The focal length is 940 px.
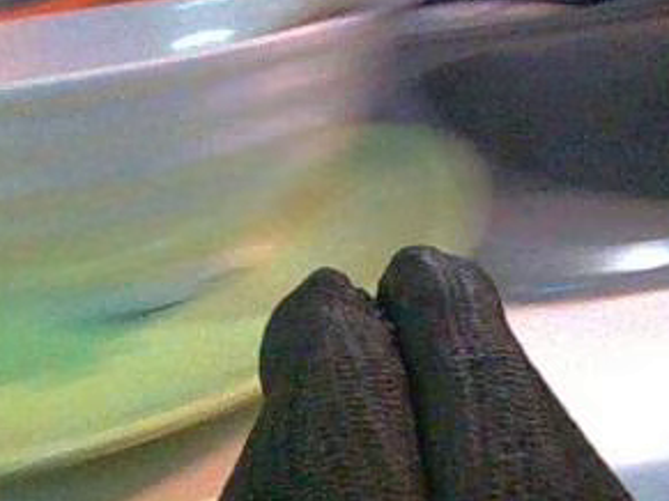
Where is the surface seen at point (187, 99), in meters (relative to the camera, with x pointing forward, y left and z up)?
(0.173, 0.028, 0.028)

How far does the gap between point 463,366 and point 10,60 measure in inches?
9.24

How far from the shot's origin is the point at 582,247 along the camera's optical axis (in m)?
0.243

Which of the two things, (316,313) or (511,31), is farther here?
(511,31)

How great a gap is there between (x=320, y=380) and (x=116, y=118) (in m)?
0.109

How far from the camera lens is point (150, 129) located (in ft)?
0.573

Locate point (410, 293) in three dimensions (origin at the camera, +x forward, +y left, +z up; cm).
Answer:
(8.8, -0.7, -0.4)

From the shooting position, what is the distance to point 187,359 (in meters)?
0.186

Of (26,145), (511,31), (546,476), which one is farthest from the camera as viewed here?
(511,31)

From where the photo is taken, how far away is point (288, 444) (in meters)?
0.070

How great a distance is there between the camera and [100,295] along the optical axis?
0.693 ft

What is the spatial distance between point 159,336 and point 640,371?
0.327 feet

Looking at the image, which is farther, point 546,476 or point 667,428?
point 667,428

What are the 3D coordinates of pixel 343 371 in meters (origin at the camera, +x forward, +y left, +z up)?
(0.074, -0.001, -0.010)

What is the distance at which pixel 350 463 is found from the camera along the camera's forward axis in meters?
0.066

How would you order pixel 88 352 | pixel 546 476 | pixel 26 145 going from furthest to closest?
pixel 88 352
pixel 26 145
pixel 546 476

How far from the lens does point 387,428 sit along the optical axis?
0.230 ft

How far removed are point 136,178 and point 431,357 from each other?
0.118 meters

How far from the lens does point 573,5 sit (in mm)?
647

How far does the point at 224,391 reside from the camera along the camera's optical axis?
6.67 inches

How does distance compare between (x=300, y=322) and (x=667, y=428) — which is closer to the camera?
(x=300, y=322)

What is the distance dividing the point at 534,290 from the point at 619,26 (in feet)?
1.371
